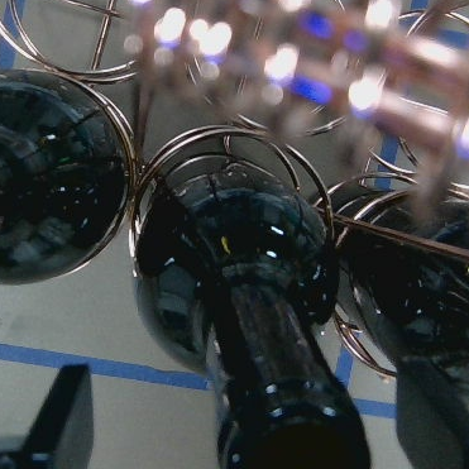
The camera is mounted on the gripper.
Work out how far left or right the wine at x=226, y=267 is from the claw. Tell me briefly.
From here, 0.003 metres to the left.
From the tips of the fingers, how far forward along the approach axis is the wine at x=226, y=267? Tell me briefly.
0.017 metres ahead.
how far is the wine at x=226, y=267 off the gripper line vertically in the hand cam
Tell me briefly.
Looks like 0.027 metres up.
